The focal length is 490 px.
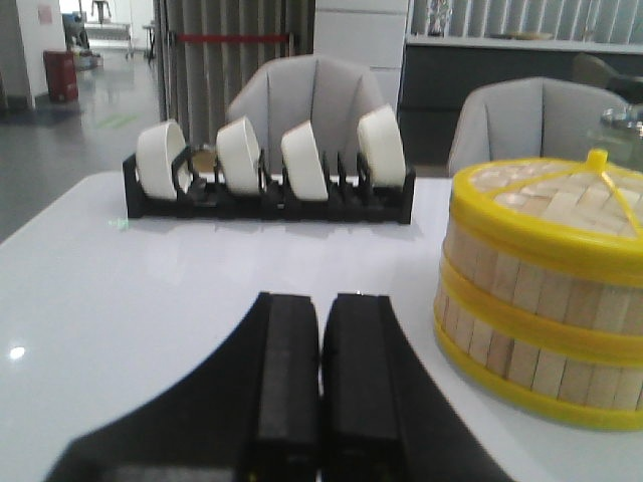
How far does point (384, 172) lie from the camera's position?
2.317ft

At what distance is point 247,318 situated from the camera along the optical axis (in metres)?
0.101

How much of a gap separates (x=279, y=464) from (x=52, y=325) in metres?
0.444

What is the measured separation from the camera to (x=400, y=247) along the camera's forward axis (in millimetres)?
640

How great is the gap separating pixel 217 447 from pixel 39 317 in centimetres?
46.5

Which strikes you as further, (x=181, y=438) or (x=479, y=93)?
(x=479, y=93)

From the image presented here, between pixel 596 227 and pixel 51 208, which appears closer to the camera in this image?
pixel 596 227

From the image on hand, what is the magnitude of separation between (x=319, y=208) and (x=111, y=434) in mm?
633

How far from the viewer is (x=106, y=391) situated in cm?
37.1

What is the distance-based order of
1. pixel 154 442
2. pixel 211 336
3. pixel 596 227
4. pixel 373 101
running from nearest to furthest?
pixel 154 442 < pixel 596 227 < pixel 211 336 < pixel 373 101

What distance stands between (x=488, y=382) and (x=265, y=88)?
1263 mm

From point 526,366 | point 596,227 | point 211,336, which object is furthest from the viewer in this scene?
point 211,336

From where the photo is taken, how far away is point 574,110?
1.074 metres

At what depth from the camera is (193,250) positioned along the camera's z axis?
1.986ft

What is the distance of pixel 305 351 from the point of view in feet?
0.306

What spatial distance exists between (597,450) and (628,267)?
13.2 cm

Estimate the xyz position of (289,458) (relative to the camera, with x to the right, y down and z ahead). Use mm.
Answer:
(-5, 36, 74)

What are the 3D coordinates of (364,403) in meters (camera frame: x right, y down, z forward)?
(0.007, 0.030, 0.080)

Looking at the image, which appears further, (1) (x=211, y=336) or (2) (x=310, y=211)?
(2) (x=310, y=211)

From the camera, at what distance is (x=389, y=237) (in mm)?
669

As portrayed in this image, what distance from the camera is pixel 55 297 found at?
0.491 meters

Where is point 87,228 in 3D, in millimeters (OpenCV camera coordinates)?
(-308, 13, 652)

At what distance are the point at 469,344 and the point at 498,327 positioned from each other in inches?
1.47
